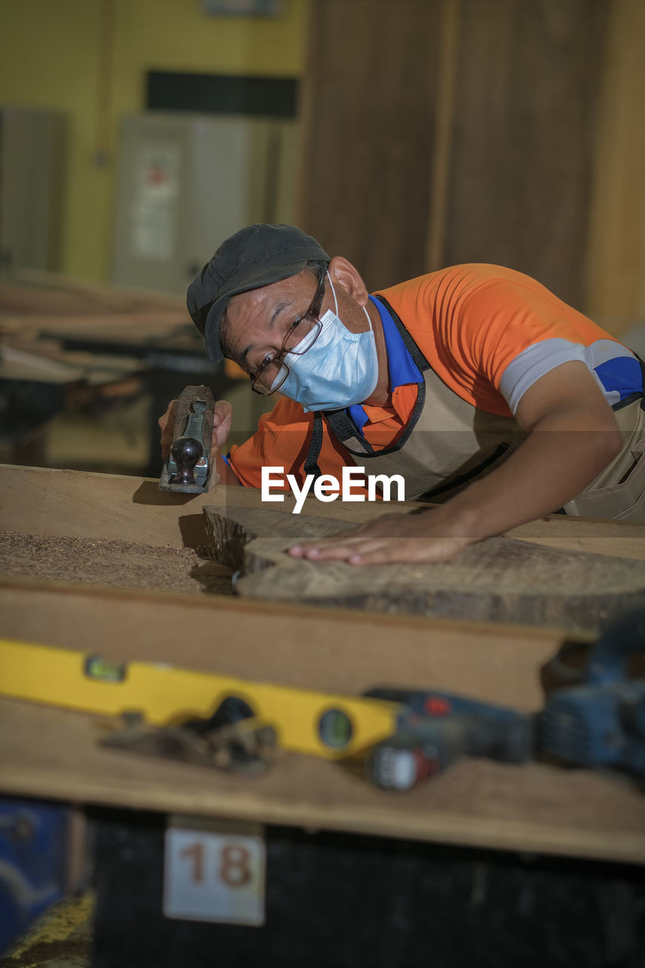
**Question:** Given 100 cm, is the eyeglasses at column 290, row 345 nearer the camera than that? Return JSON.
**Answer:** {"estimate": false}

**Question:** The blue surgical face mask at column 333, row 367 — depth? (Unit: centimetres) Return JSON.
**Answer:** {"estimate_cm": 161.4}

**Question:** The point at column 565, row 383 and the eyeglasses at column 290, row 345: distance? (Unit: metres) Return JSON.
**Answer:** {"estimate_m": 0.351}

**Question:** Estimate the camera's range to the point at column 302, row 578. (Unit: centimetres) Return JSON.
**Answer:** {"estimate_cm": 128.3}

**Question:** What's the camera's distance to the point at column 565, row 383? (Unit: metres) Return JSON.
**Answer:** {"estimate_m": 1.383}

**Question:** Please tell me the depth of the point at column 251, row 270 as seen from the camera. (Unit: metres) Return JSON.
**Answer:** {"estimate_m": 1.539}

